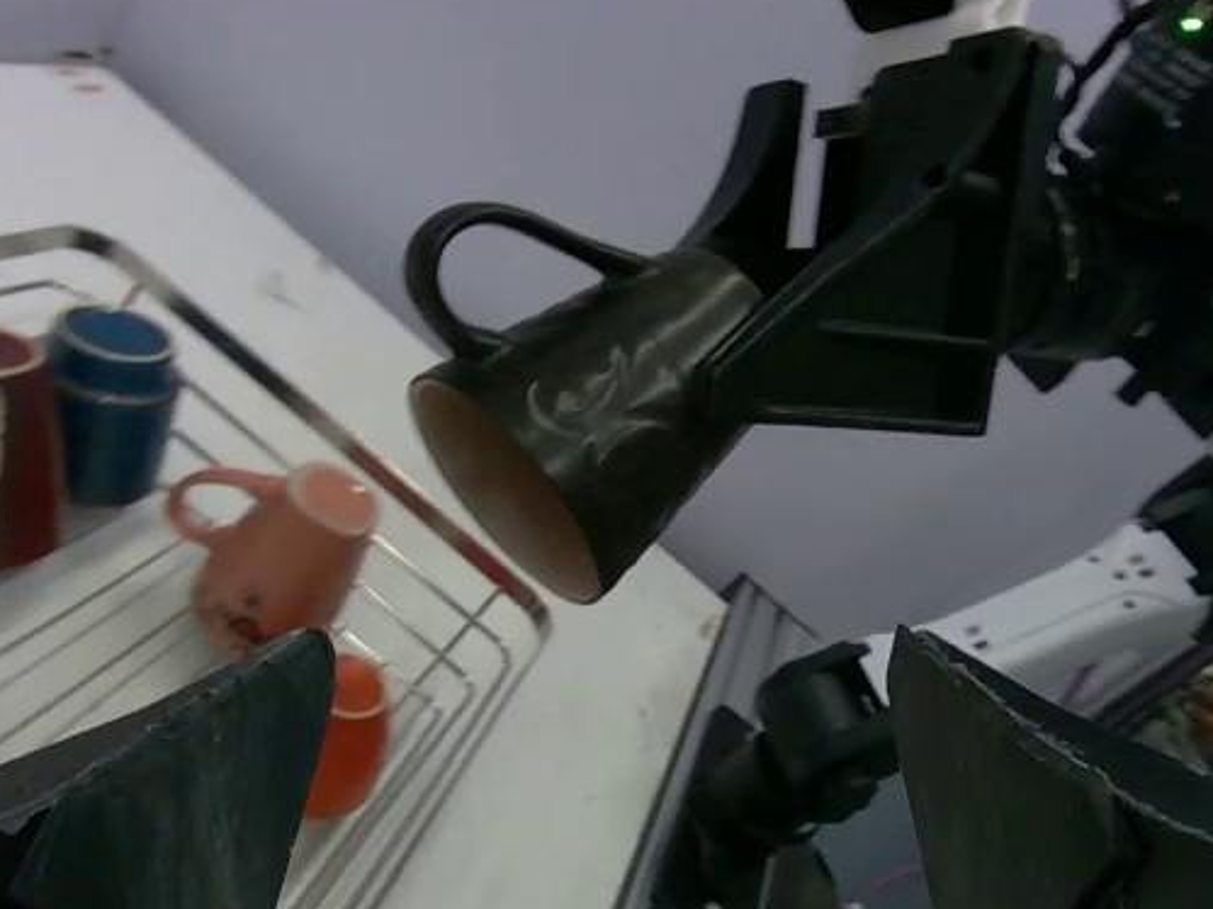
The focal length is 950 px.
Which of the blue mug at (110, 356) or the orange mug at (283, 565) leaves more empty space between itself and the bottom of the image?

the blue mug

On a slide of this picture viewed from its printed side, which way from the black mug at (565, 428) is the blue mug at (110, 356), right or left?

left

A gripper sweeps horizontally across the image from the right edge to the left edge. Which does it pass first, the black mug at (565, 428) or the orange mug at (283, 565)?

the black mug

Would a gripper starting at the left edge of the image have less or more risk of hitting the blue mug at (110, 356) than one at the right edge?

more

